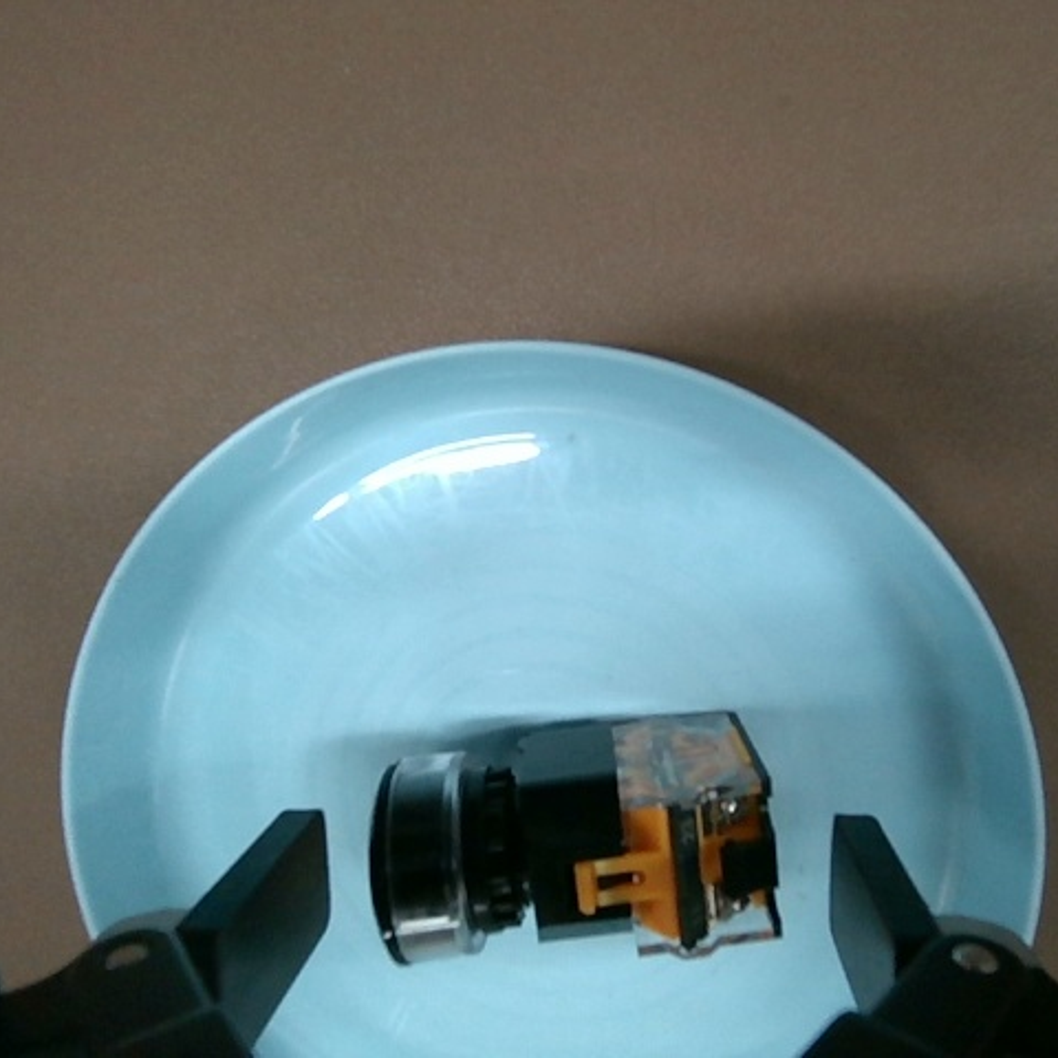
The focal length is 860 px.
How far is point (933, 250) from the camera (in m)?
0.155
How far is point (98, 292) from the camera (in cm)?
16.9
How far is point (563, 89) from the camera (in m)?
0.156
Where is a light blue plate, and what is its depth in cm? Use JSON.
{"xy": [461, 541], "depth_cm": 16.2}
